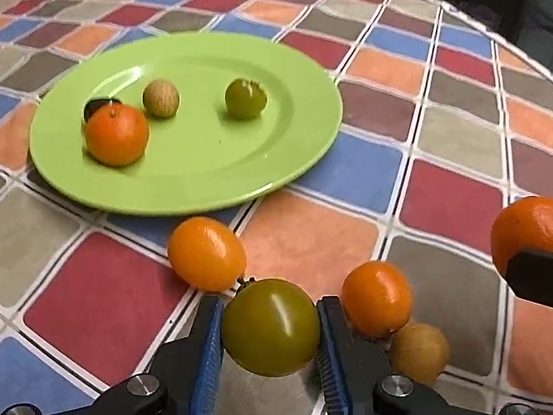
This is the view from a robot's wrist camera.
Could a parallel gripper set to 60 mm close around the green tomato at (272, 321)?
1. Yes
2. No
1.

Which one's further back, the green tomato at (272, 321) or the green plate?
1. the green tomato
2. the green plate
2.

